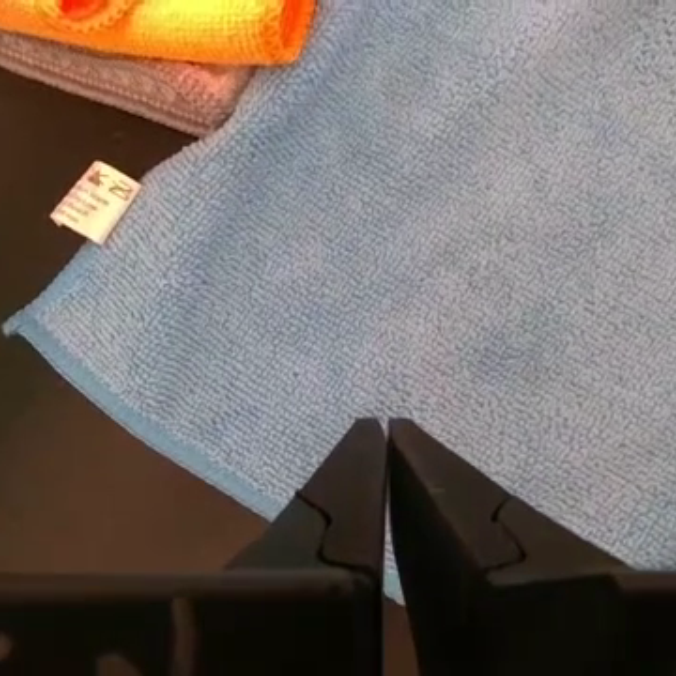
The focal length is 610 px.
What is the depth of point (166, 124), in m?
0.178
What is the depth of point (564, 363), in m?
0.163
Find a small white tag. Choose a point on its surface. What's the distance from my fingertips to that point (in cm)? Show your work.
Where the fingertips would meet: pixel (385, 449), depth ≈ 11.0 cm
Small white tag: pixel (96, 199), depth ≈ 17.8 cm
Forward = object depth - fingertip depth = 17.8 - 11.0 = 6.8 cm
Right of the fingertips ≈ -7.9 cm
Down from the fingertips ≈ -6.1 cm
Total distance = √(forward² + right² + down²) = √(6.8² + (-7.9)² + (-6.1)²) = 12.1 cm
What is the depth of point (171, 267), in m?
0.172
